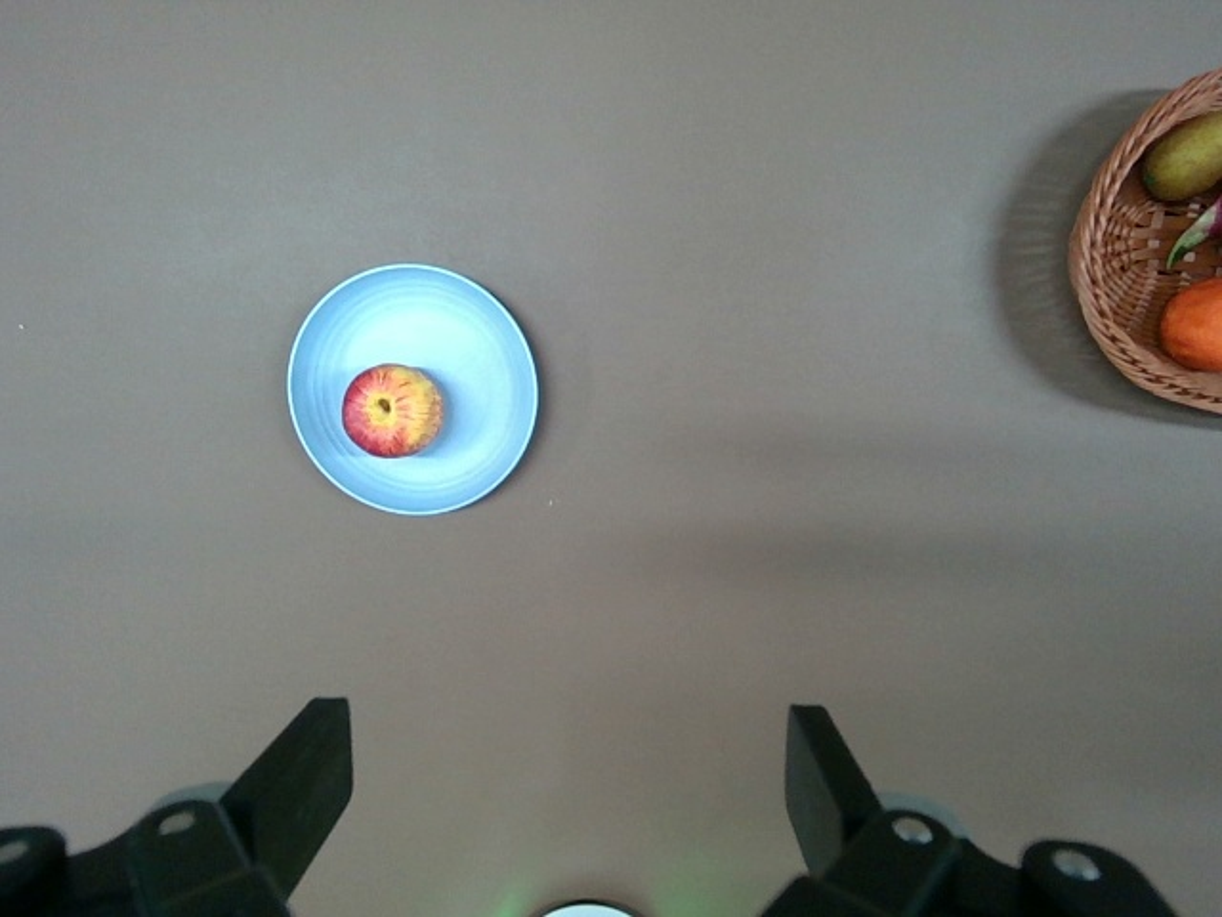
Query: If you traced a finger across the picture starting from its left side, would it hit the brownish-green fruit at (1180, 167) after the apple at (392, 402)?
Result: yes
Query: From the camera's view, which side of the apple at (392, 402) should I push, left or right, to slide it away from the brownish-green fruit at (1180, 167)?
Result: right
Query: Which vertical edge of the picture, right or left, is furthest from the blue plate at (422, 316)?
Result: right
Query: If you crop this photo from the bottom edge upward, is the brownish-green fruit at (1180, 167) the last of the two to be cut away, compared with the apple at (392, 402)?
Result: yes
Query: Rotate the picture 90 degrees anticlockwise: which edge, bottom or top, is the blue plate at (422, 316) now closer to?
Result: bottom
